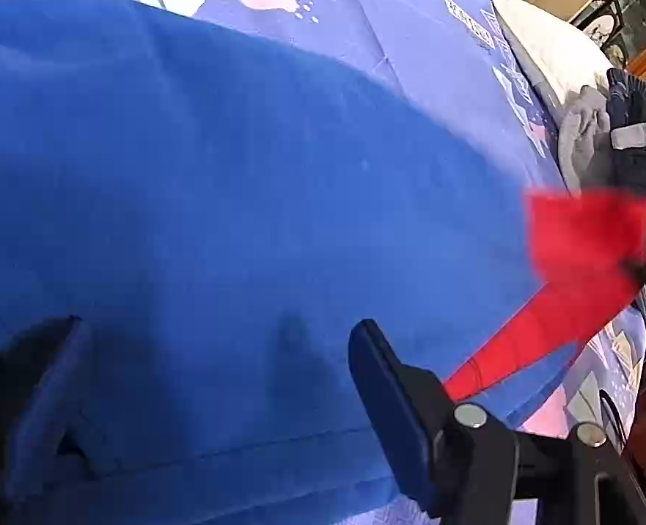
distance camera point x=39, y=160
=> 0.095 meters
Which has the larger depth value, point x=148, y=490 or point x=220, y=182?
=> Point x=220, y=182
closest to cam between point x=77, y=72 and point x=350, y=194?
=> Point x=77, y=72
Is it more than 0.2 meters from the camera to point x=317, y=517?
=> No
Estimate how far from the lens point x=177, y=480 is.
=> 0.096 meters
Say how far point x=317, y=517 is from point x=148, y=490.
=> 0.054 meters
